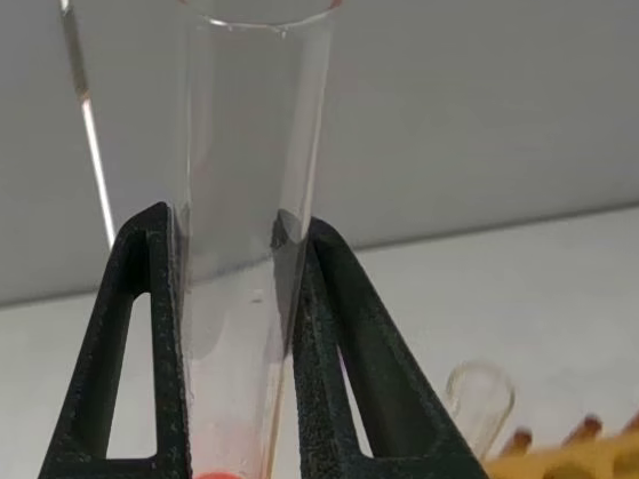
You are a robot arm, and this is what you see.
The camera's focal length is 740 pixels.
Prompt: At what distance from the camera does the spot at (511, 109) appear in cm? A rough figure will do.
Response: 45cm

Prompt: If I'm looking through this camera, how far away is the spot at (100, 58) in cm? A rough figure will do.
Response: 34cm

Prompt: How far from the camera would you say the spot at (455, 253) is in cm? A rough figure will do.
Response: 51cm

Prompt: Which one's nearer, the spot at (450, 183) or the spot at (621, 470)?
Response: The spot at (621, 470)

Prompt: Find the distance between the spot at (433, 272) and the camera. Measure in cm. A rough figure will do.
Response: 50cm

